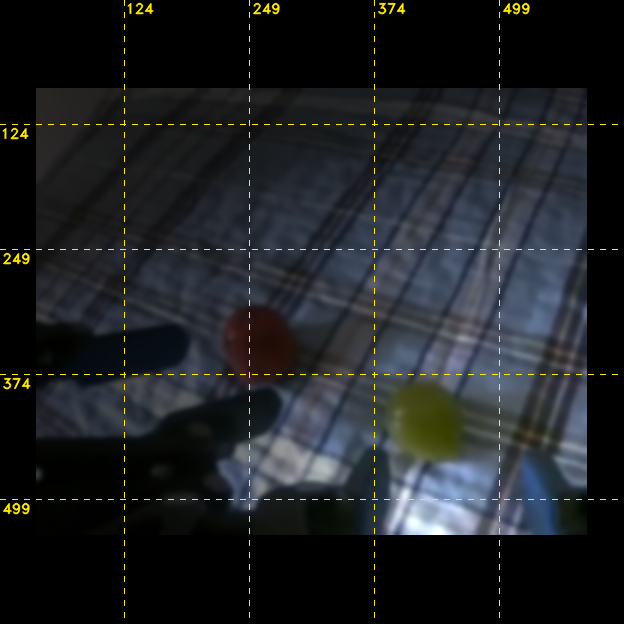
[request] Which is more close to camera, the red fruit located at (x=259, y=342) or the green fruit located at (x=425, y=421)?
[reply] The green fruit
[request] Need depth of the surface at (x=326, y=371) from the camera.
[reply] 24.2cm
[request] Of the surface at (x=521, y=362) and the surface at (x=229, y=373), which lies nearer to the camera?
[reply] The surface at (x=521, y=362)
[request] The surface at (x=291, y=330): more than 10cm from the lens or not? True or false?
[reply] True
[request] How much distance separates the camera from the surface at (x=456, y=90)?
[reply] 34.1cm
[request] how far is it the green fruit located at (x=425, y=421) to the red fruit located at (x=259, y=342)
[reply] 7.4cm
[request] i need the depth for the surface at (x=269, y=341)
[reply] 23.6cm
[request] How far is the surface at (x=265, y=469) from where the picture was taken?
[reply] 22.3cm
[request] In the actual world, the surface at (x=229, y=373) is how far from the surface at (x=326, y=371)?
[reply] 4.5cm
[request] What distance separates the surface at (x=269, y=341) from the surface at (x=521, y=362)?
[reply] 9.8cm
